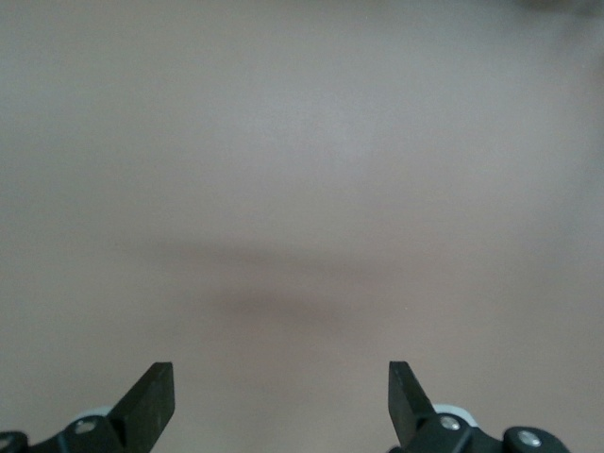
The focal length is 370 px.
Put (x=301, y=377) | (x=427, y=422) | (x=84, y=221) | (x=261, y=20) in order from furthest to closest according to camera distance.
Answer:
(x=301, y=377), (x=84, y=221), (x=261, y=20), (x=427, y=422)

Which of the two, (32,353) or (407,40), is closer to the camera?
(407,40)

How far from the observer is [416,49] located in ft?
1.726

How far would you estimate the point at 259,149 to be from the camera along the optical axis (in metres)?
0.541

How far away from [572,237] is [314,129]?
0.442 meters

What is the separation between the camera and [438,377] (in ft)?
1.982

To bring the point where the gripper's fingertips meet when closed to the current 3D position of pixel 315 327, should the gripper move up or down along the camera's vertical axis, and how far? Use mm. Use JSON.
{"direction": "down", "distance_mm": 92}

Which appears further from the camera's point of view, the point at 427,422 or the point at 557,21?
the point at 557,21

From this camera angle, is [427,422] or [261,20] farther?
[261,20]

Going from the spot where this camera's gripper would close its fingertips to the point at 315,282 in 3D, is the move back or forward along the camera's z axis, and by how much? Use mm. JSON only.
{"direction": "forward", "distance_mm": 410}

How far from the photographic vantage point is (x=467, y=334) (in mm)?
595

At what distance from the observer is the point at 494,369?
605mm

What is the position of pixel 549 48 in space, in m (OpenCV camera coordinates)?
(0.359, -0.267, 0.532)

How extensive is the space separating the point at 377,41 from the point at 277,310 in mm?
429

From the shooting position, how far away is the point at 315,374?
23.52 inches

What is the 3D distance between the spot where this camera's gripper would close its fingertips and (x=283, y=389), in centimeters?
47.9

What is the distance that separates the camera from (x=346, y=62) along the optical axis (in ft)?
1.727

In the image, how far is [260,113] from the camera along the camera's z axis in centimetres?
53.4

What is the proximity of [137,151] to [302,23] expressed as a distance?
0.302m

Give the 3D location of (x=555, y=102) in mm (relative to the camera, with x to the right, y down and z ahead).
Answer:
(376, -192, 543)

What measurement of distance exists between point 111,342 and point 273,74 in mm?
484

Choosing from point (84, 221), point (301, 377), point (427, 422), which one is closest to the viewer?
point (427, 422)

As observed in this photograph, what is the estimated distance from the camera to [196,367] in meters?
0.589

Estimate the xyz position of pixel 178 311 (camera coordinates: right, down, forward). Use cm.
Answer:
(-19.9, 12.8, 57.5)

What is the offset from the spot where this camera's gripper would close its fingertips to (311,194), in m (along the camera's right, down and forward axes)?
(0.021, -0.116, 0.390)

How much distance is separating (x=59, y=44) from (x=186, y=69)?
0.178m

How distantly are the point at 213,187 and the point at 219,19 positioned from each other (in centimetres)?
23.7
